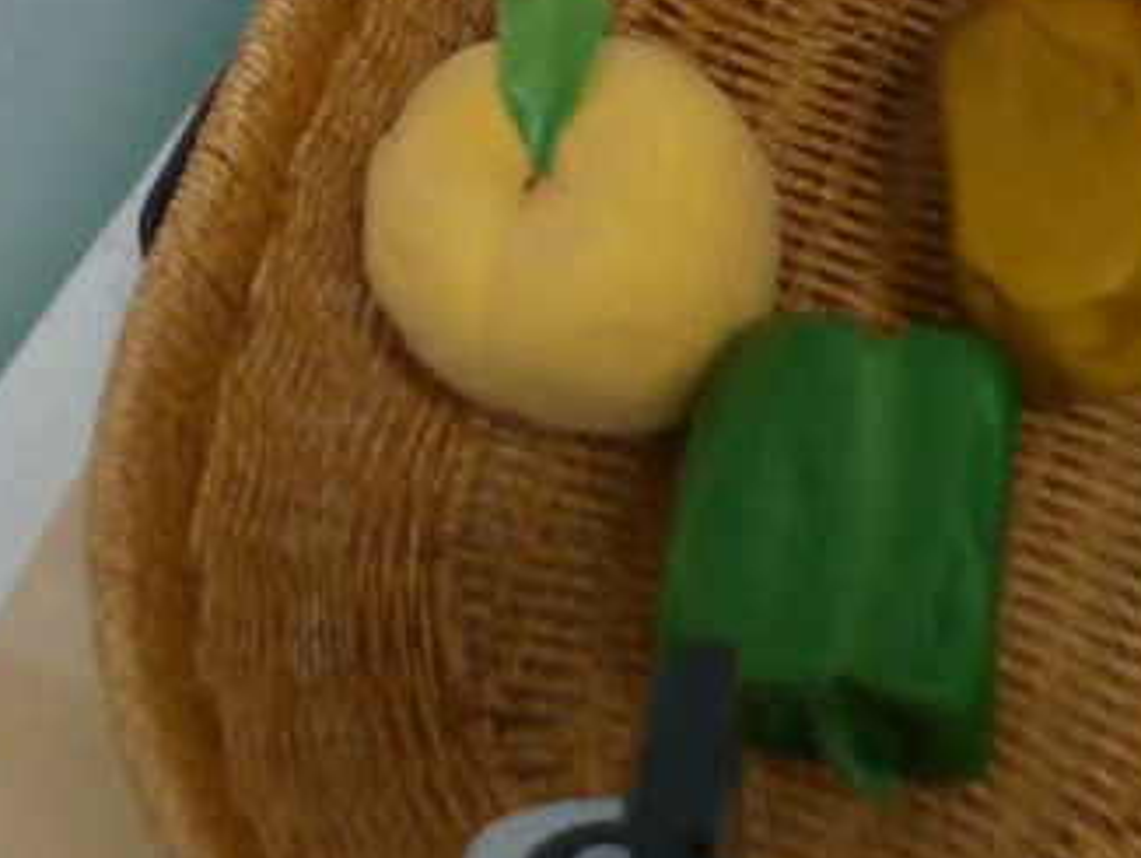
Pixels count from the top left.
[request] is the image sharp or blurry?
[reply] Blurry, soft focus
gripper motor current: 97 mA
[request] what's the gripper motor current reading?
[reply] 97 mA
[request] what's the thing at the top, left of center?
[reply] It's a yellow peach with a green leaf.
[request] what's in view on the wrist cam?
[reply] A woven basket holding a yellow peach with a leaf, a green pepper and a darker yellow item at the right edge, with part of the gripper showing at the bottom.
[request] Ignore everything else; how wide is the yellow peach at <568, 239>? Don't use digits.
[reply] three inches
